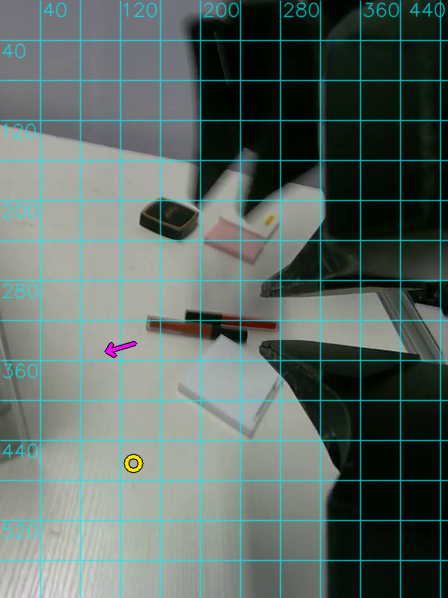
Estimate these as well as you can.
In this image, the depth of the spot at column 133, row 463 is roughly 27.0 centimetres.
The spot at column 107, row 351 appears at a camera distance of 33.6 centimetres.
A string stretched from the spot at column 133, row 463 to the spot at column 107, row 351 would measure 10.8 centimetres.
